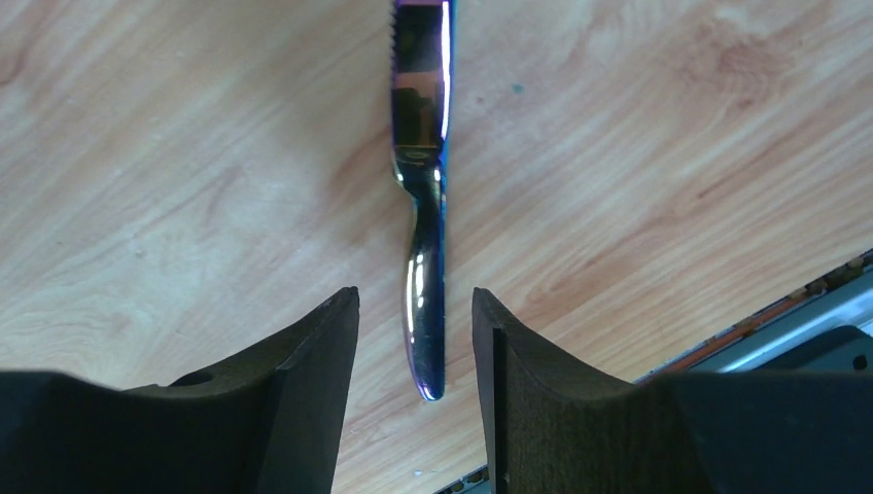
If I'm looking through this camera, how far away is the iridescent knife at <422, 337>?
About 18.3 cm.
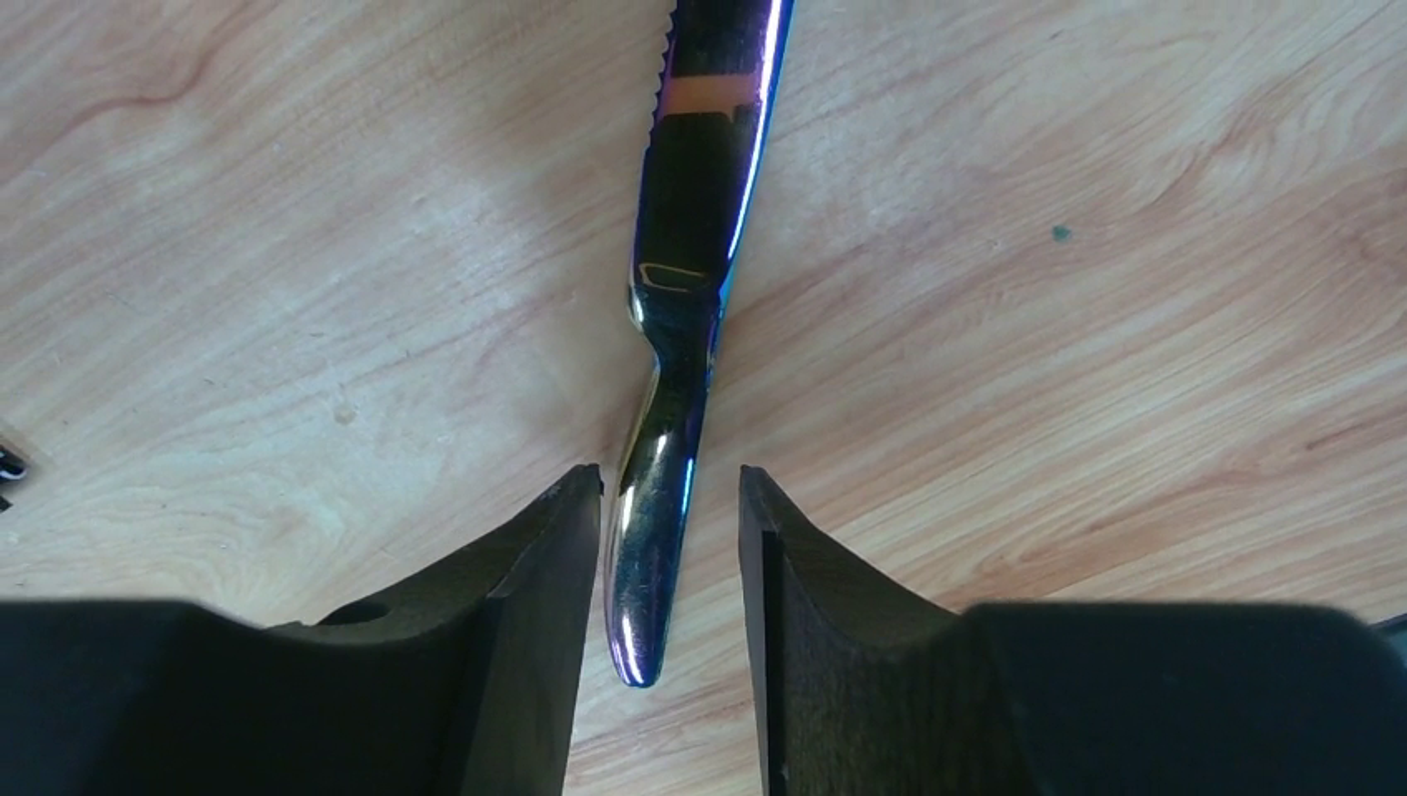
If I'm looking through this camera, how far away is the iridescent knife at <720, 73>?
About 11.6 cm.
